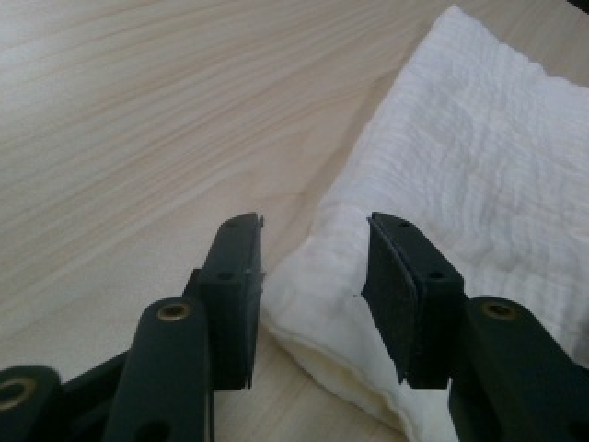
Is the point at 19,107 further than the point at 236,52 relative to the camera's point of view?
No

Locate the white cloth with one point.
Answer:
(485, 212)

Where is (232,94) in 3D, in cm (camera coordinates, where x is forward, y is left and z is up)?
(19.1, 3.0, 6.0)

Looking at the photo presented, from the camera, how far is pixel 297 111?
199 mm

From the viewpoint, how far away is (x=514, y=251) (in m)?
0.186

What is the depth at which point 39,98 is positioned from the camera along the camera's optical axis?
0.155 metres

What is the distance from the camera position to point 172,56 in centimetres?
19.2

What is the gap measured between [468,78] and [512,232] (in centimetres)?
10.6

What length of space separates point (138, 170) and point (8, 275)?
0.057 m

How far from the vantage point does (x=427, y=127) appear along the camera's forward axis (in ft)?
0.648

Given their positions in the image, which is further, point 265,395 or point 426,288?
point 265,395

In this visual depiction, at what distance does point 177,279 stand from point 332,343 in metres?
0.056

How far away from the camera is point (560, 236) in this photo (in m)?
0.199

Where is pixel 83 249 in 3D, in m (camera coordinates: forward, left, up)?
(0.129, 0.070, -0.009)

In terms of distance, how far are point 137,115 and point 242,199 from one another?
5.9 centimetres

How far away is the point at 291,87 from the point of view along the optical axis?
0.680 ft

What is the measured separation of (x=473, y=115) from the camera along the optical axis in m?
0.229

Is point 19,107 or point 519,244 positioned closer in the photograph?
point 19,107
